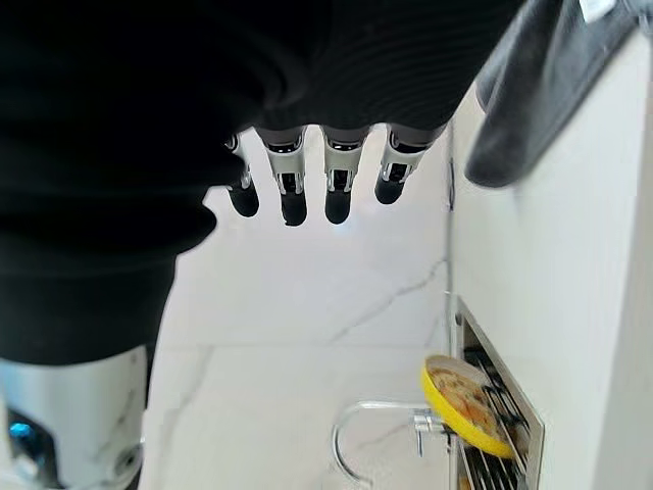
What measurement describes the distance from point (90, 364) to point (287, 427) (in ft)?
3.360

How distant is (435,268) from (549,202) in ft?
1.581

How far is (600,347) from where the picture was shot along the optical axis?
9.07 inches

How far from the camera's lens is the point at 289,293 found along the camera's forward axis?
2.808 ft

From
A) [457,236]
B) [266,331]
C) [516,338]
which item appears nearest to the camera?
[516,338]

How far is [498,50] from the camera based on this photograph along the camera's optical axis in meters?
0.387

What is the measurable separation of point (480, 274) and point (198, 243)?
0.564 m

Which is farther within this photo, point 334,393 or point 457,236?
point 334,393

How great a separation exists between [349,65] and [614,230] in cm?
24.3

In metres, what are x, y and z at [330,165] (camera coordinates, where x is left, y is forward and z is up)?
(-0.009, 0.153, 0.047)

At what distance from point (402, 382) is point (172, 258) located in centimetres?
89.7

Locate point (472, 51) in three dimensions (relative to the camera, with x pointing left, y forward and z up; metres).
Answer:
(-0.032, 0.064, 0.042)

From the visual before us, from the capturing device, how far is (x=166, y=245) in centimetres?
6.1

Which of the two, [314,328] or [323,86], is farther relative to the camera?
[314,328]

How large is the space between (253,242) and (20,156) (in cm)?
80.3

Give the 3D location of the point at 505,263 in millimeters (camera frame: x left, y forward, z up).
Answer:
(-255, 420, -2)

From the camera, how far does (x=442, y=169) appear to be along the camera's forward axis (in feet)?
2.337

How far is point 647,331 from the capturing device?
0.675 ft

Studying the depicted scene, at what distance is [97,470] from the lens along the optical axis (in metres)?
0.070

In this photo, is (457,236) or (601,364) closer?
(601,364)

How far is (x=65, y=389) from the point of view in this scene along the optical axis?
0.062 m

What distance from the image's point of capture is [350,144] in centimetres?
13.0

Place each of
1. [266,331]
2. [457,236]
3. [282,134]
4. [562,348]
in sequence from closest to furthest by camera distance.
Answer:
[282,134], [562,348], [457,236], [266,331]
